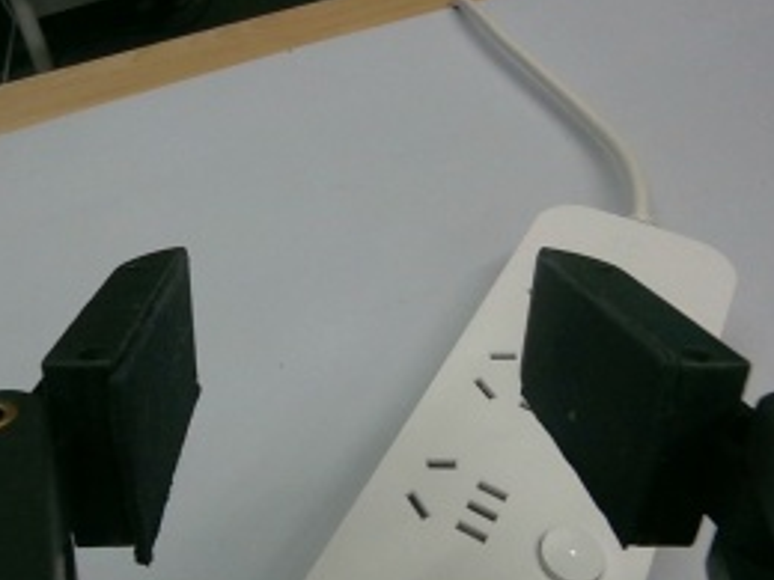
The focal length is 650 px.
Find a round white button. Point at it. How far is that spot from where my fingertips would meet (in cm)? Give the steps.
Where the fingertips would meet: pixel (374, 364), depth ~ 11.2 cm
Round white button: pixel (573, 557), depth ~ 15.1 cm
Ahead = object depth - fingertip depth = 15.1 - 11.2 = 3.9 cm
Right of the fingertips ~ 5.0 cm
Down from the fingertips ~ 4.8 cm
Straight-line distance = sqrt(ahead**2 + right**2 + down**2) = sqrt(3.9**2 + 5.0**2 + 4.8**2) = 8.0 cm
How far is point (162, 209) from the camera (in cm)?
29.8
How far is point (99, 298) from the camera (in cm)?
9.2
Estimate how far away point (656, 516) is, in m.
0.081
